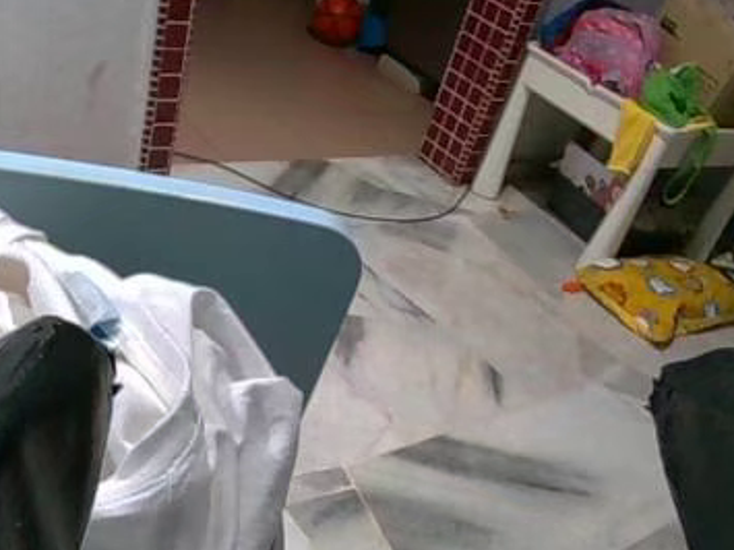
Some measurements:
Looking at this photo, what's the depth of the spot at <211, 509>? Round it.
Approx. 0.3 m

Which has the larger distance to the camera, the spot at <160, 94> or the spot at <5, 255>?
The spot at <160, 94>

Estimate the camera's range to the spot at <220, 205>. Round it.
Approx. 0.5 m

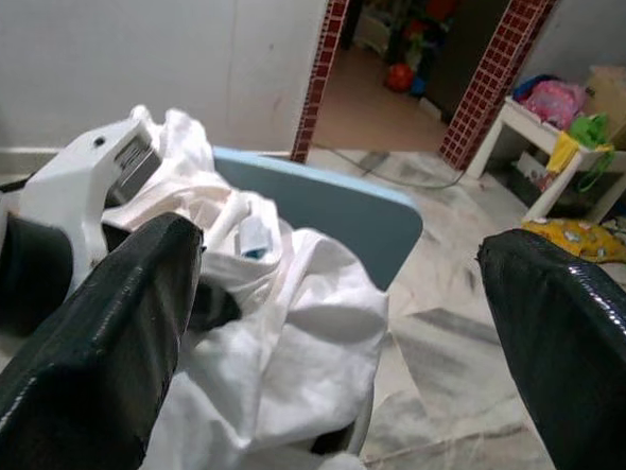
Looking at this photo, what's the depth of the spot at <257, 352>? Round it.
Approx. 0.2 m

Which has the larger distance to the camera, the spot at <384, 307> or the spot at <148, 229>?
The spot at <384, 307>

Estimate the camera's range to the spot at <255, 273>. Round it.
Approx. 0.3 m

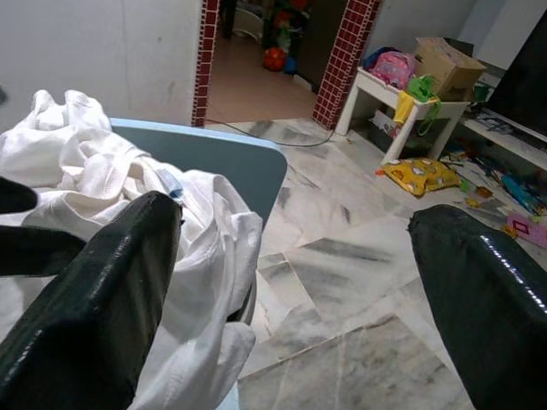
Which has the larger distance to the camera, the spot at <325, 243> or the spot at <193, 364>?
The spot at <325, 243>

Estimate the camera's range to the spot at <175, 135>. Round it.
Approx. 0.5 m

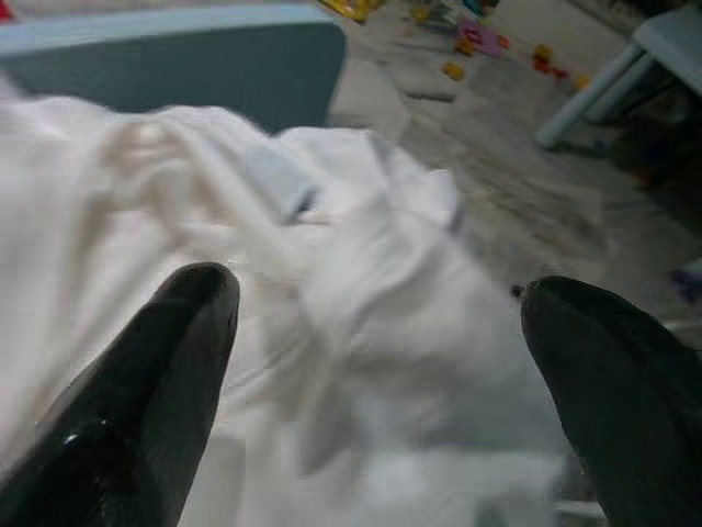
Which has the larger distance to the camera, the spot at <275, 401> or the spot at <315, 210>?
The spot at <315, 210>

